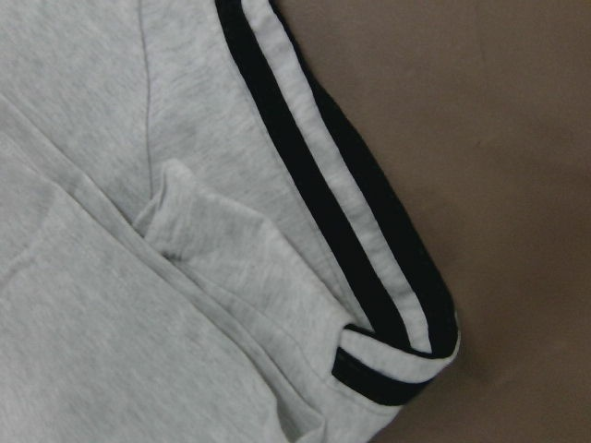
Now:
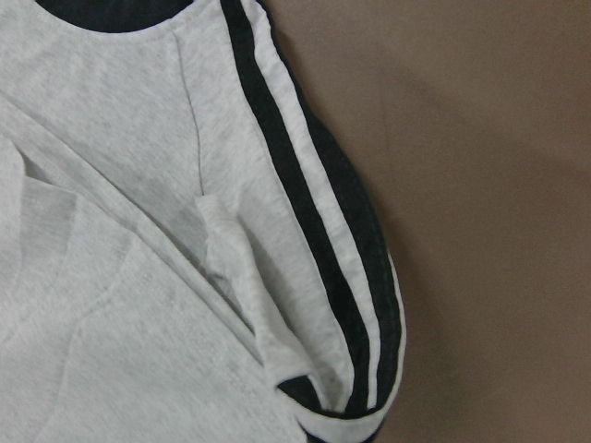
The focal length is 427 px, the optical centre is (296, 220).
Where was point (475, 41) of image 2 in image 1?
out of view
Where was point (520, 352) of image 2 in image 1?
out of view
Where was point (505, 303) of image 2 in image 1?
out of view
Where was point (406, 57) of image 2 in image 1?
out of view
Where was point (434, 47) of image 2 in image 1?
out of view
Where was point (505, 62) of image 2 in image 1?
out of view
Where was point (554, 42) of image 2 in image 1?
out of view
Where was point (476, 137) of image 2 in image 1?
out of view
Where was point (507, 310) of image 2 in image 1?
out of view
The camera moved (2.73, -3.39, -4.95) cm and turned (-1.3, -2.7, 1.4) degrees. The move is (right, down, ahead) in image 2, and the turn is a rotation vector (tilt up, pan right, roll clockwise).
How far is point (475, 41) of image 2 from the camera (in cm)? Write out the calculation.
Same point in image 1: out of view, so can't triangulate
Depth ≈ 18.1 cm
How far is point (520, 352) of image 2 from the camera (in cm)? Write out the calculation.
Same point in image 1: out of view, so can't triangulate
Depth ≈ 18.6 cm
